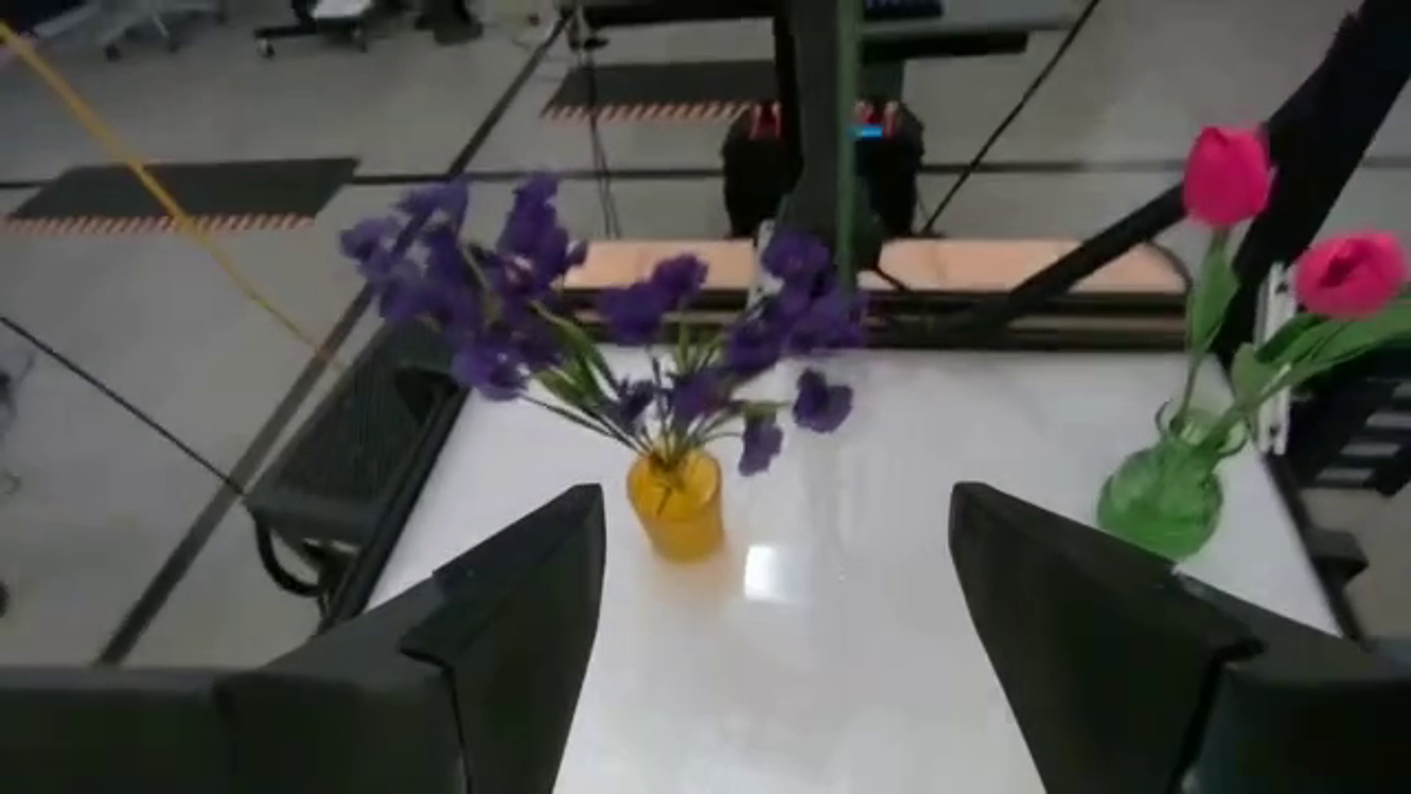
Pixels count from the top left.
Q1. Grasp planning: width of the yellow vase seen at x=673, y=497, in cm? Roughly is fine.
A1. Maybe 6 centimetres.

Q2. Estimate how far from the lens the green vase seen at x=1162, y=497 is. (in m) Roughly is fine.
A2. Depth: 0.48 metres.

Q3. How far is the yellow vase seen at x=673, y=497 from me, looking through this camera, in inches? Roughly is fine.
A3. I'd say 21 inches.

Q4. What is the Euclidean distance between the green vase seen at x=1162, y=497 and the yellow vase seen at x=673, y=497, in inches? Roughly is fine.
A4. About 13 inches apart.

